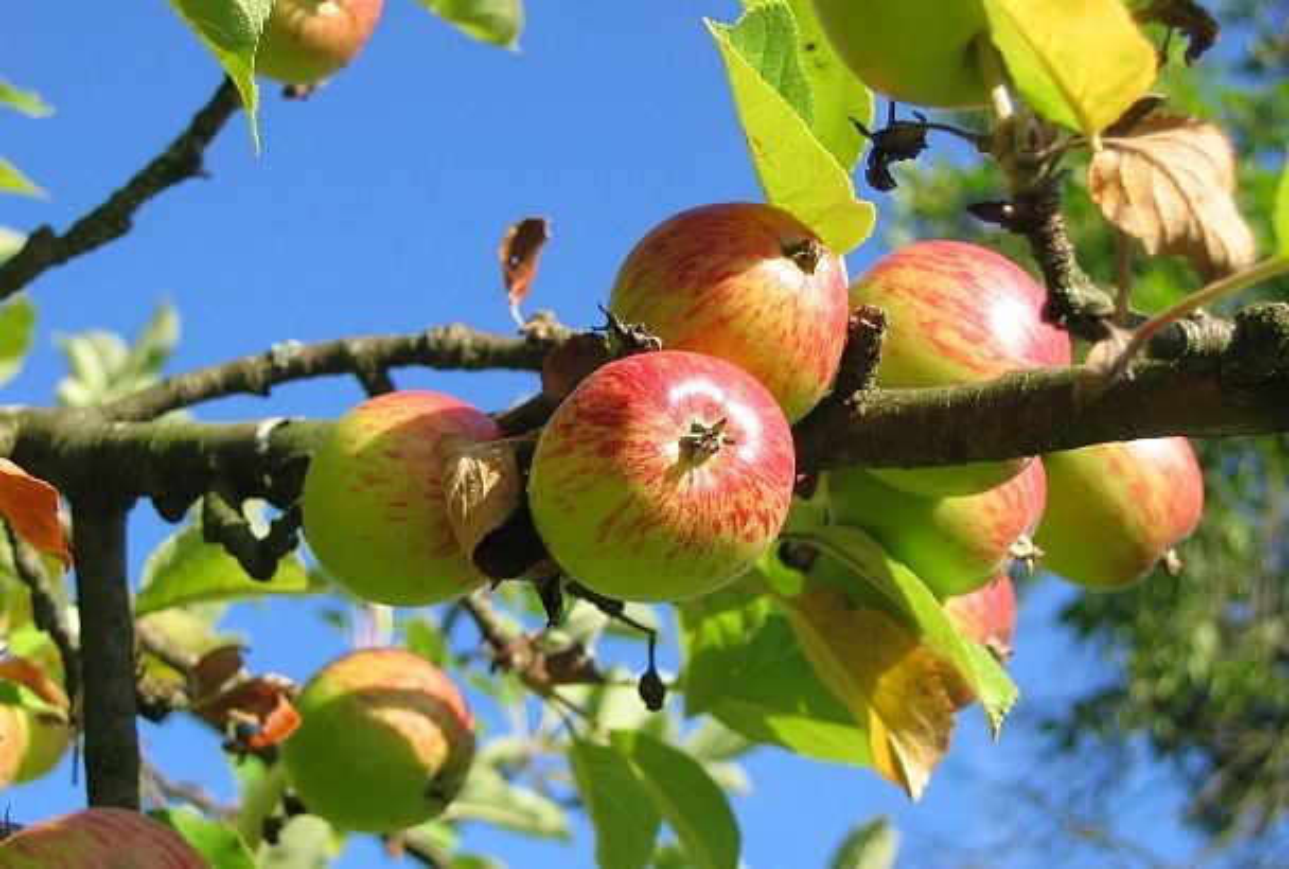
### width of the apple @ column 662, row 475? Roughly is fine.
7 cm

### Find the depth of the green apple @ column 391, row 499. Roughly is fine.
70 cm

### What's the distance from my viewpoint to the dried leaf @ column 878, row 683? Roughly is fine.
81 cm

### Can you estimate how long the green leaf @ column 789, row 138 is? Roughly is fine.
7 cm

